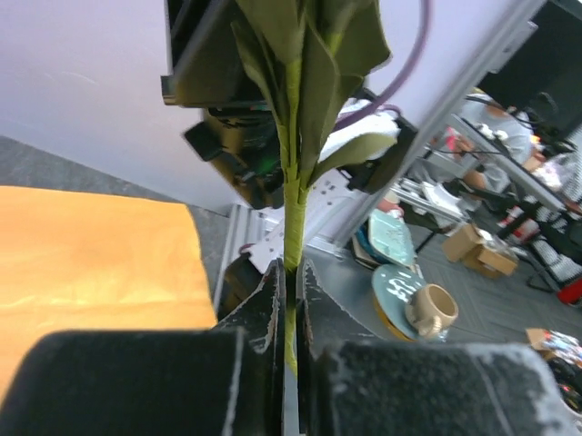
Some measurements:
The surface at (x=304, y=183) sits 11cm from the camera.
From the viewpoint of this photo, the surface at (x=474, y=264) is 314cm away.
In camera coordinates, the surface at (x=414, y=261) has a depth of 95cm.
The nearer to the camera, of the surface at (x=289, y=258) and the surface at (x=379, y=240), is the surface at (x=289, y=258).
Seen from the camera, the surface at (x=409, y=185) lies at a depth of 151cm.
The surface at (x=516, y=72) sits 80cm from the camera.
